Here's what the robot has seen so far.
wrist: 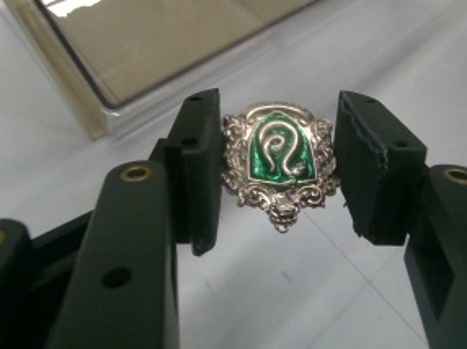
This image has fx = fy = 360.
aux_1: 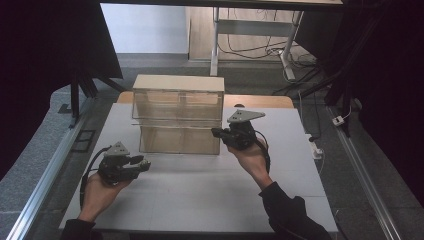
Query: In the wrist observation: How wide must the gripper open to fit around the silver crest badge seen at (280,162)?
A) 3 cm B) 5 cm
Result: A)
